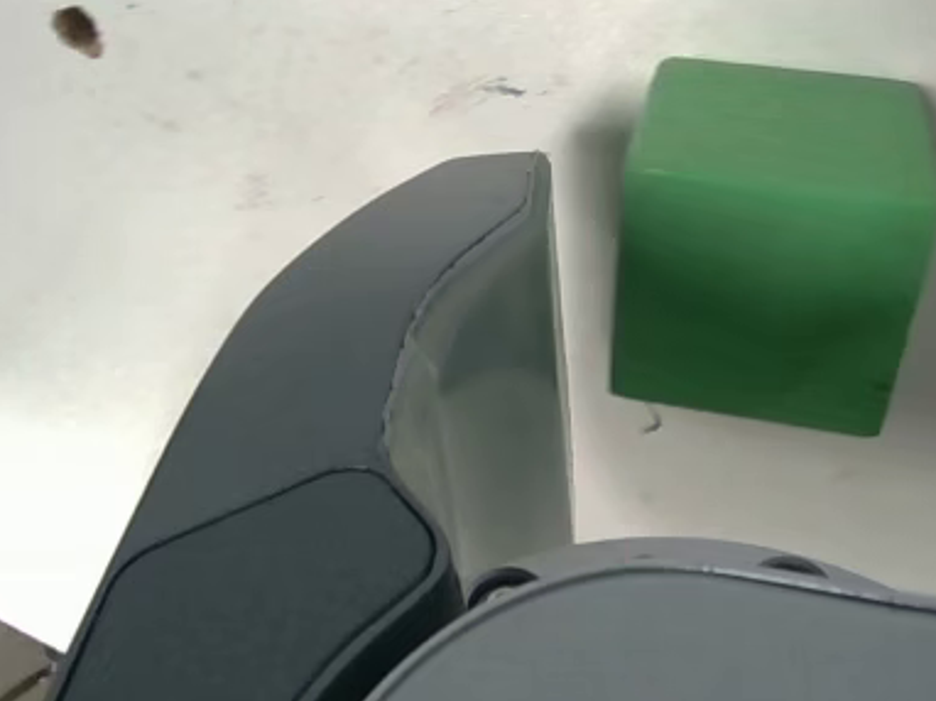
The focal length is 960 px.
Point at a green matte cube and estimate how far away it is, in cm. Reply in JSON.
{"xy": [775, 251], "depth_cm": 12.3}
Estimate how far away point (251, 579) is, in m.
0.068
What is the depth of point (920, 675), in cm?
5.4
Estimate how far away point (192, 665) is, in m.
0.063
